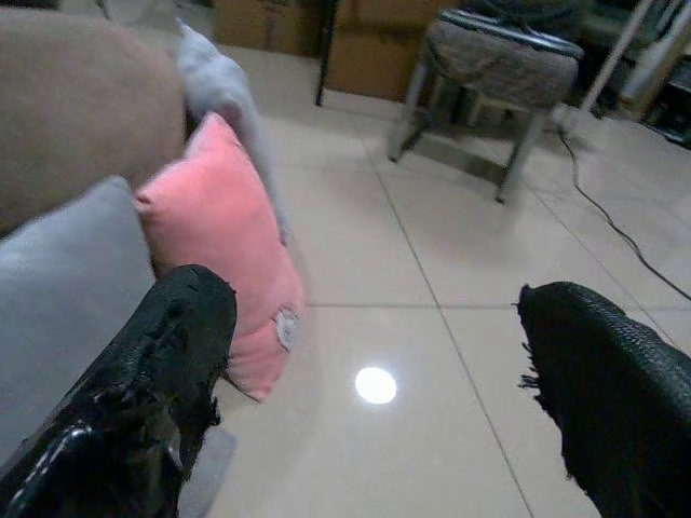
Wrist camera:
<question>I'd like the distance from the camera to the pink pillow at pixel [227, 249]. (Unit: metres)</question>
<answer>Estimated at 0.557 metres.</answer>
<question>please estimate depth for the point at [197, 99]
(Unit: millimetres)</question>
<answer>693 millimetres or so.</answer>
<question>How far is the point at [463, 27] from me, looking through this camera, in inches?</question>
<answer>Around 45.5 inches.</answer>
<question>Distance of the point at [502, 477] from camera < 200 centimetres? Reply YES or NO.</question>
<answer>YES.</answer>
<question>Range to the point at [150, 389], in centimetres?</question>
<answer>I'd say 6.2 centimetres.</answer>
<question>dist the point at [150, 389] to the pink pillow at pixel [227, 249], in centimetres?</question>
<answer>Approximately 51.0 centimetres.</answer>
